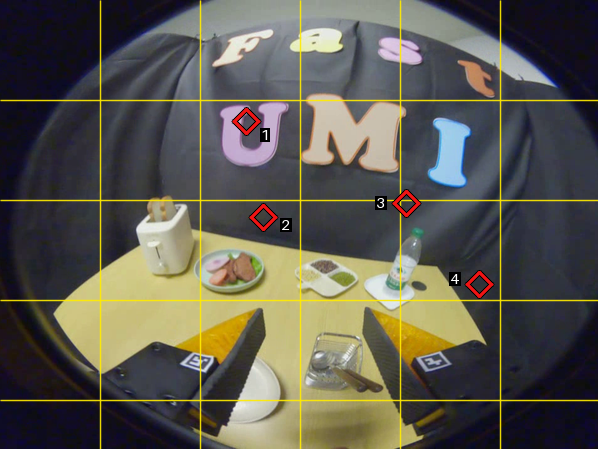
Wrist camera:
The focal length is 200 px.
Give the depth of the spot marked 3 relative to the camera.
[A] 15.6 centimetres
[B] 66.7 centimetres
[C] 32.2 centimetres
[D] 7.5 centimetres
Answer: B
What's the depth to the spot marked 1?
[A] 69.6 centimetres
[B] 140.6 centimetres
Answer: A
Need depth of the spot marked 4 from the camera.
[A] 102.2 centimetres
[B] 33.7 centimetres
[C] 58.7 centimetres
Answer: C
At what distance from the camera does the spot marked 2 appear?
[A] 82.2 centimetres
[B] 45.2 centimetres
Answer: A
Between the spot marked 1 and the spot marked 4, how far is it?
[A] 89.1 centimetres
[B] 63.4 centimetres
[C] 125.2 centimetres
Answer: C
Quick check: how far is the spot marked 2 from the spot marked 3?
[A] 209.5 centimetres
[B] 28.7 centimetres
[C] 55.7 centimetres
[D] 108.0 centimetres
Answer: C
